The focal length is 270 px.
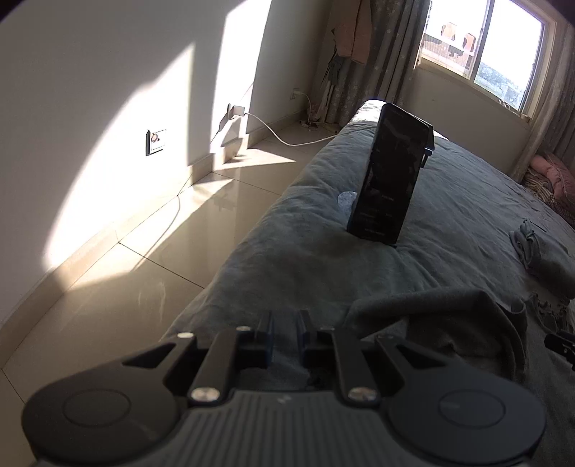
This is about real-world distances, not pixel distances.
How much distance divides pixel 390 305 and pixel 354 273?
0.175 ft

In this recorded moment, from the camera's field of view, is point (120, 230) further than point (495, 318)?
Yes

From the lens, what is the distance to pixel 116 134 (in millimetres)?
614

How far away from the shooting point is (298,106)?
1995mm

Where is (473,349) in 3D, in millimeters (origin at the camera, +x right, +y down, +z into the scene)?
(192, 97, 208)

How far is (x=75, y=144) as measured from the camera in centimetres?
49.2

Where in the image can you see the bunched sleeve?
[431, 316]

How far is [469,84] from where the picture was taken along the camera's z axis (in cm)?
159.5

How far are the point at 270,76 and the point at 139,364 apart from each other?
1.670 meters

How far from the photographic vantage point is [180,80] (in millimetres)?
742

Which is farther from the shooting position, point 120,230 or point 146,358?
point 120,230

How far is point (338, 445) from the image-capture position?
0.140 feet

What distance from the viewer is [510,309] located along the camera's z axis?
276 mm

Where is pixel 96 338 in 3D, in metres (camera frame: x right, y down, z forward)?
(-0.503, 0.231, 0.569)

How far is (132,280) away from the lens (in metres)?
0.730

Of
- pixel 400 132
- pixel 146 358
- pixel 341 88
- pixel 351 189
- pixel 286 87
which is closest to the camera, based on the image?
pixel 146 358

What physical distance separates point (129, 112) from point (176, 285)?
54.6cm

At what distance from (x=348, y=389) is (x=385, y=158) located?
28.1 cm
